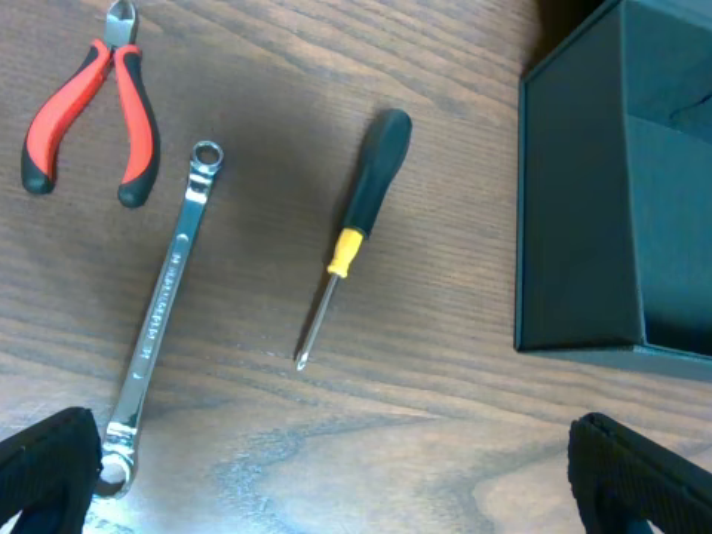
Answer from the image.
**Question:** Need depth of the spot at (70, 358) from the camera.
**Answer:** 20.4 cm.

**Question:** Which one is farther, camera-wise: the spot at (573, 101) or the spot at (85, 123)?
**Answer:** The spot at (573, 101).

**Question:** Give me the depth of the spot at (212, 322).
**Answer:** 22.7 cm.

**Question:** Looking at this photo, what's the depth of the spot at (626, 171)?
**Answer:** 22.7 cm.

